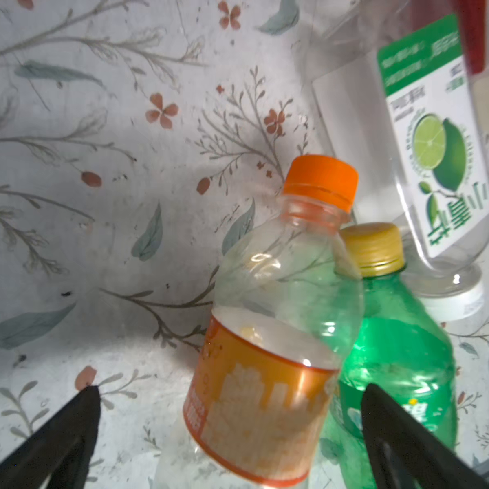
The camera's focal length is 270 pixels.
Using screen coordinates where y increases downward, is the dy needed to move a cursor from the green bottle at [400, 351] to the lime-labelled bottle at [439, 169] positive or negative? negative
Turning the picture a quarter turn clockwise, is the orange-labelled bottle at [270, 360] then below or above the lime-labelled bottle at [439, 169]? above
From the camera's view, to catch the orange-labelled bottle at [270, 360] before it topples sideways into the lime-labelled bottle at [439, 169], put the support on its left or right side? right
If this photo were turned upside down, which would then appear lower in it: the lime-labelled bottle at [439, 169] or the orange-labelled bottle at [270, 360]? the lime-labelled bottle
